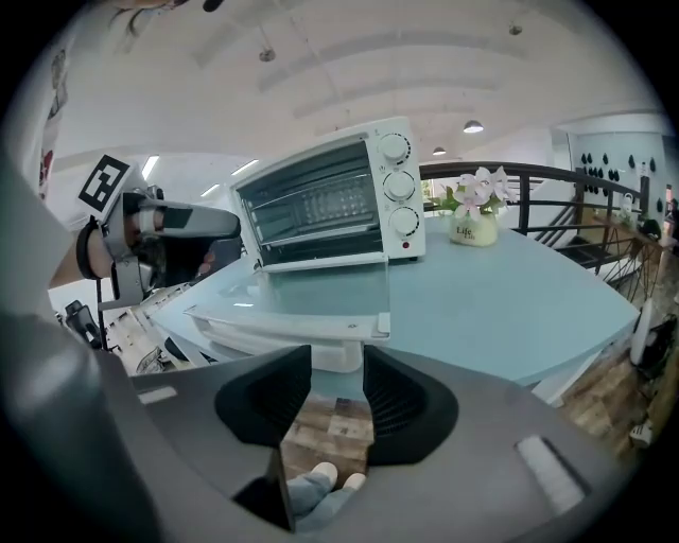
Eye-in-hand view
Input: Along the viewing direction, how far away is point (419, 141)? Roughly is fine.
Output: Somewhere near 430 cm.
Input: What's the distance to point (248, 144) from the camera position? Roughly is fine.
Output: It's 233 cm away.
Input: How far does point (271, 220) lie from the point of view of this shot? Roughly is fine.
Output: Somewhere near 45 cm.
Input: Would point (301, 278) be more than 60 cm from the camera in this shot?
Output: No.
